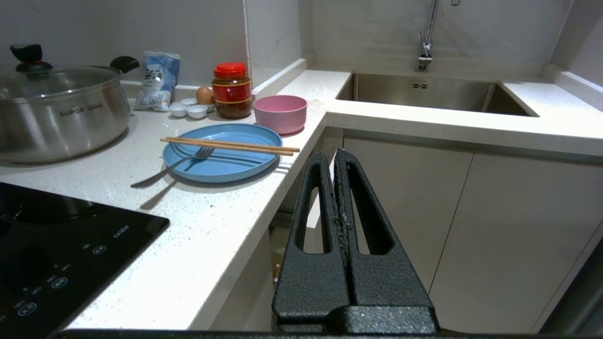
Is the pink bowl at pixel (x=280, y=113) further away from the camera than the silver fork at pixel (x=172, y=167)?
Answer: yes
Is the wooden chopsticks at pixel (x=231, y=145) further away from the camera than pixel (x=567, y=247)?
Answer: no
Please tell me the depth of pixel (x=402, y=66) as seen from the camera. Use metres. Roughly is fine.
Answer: ~1.21 metres
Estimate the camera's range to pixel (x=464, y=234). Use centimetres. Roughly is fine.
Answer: ~85 centimetres
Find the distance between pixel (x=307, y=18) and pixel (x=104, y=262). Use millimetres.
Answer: ~1074 millimetres
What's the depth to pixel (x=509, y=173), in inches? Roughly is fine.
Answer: ~29 inches
